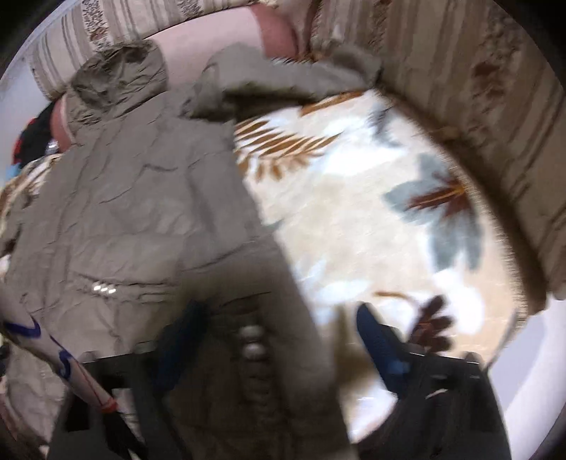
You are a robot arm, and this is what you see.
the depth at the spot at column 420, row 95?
The camera is 22 cm from the spot at column 420, row 95.
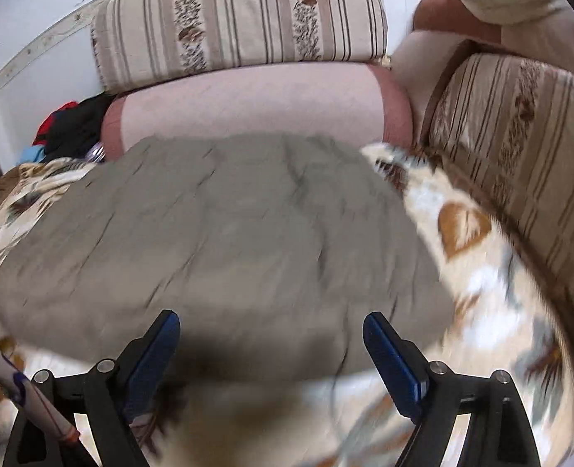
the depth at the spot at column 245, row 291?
The camera is 17 cm from the spot at column 245, row 291.
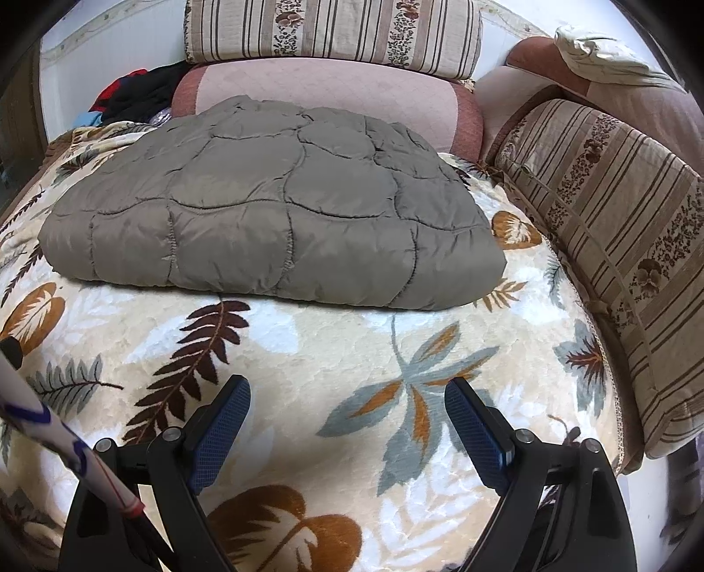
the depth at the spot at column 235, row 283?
The camera is 20 cm from the spot at column 235, row 283.
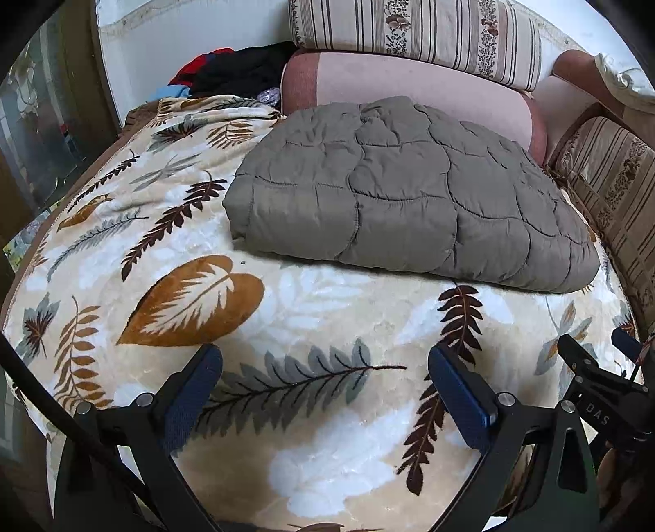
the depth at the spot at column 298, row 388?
The camera is 19 cm from the spot at column 298, row 388.
